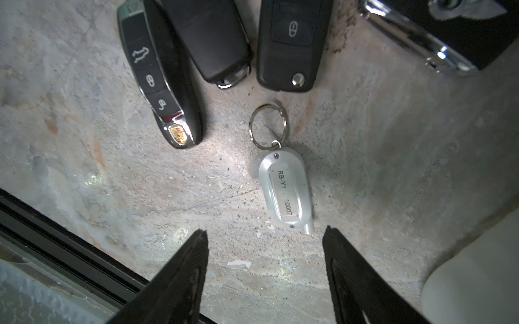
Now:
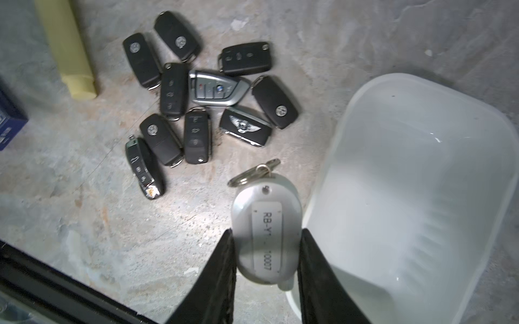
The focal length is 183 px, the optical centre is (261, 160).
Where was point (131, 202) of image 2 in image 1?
[141, 143]
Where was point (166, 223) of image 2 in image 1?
[203, 190]
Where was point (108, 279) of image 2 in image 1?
[118, 244]
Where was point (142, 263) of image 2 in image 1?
[164, 237]
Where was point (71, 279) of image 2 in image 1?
[67, 232]
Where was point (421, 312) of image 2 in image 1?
out of view
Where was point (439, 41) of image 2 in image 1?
out of view
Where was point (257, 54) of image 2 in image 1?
out of view
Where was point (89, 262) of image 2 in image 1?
[87, 217]
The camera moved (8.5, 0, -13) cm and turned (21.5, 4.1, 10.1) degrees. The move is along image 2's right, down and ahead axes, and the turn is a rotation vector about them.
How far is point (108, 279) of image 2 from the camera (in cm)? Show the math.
Match in image 1: (118, 244)
Lens distortion: small, but non-square pixels can throw off triangulation
Depth ≈ 24.4 cm
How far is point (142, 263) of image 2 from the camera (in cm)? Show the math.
Match in image 1: (164, 237)
Lens distortion: small, but non-square pixels can throw off triangulation
Depth ≈ 24.5 cm
